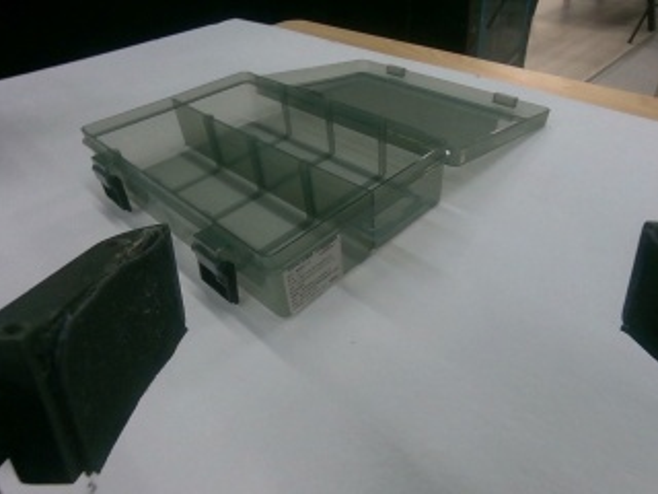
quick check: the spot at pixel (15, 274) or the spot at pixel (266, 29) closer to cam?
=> spot at pixel (15, 274)
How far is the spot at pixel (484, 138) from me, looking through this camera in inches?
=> 11.3
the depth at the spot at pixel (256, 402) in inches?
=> 7.2
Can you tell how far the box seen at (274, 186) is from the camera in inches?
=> 11.2
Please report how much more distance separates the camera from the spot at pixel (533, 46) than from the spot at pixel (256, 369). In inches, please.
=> 90.6
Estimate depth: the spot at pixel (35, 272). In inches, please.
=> 10.2
